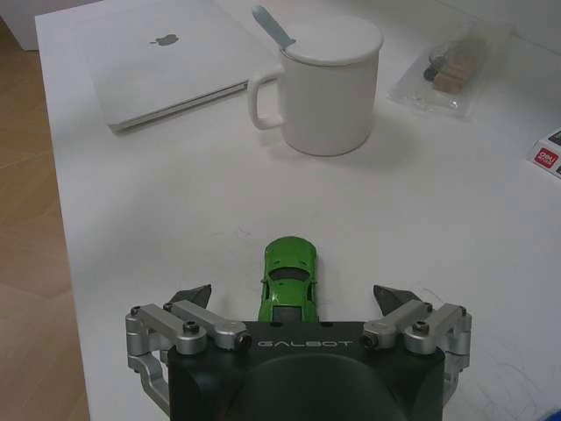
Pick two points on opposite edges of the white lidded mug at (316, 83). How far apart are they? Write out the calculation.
True size ~ 10.0 cm
Edge pixels: (260, 78), (375, 90)
Apparent size = sqrt((375 - 260)**2 + (90 - 78)**2) = 116 px
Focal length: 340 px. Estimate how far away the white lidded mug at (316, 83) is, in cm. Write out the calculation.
Distance from the camera = focal length * true size / apparent size = 340 * 10.0 / 116 = 29.3 cm
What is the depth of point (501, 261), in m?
0.248
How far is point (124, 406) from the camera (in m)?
0.204
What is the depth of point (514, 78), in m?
0.390
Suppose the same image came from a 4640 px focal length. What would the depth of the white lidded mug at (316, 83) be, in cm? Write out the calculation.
Distance from the camera = focal length * true size / apparent size = 4640 * 10.0 / 116 = 400.0 cm
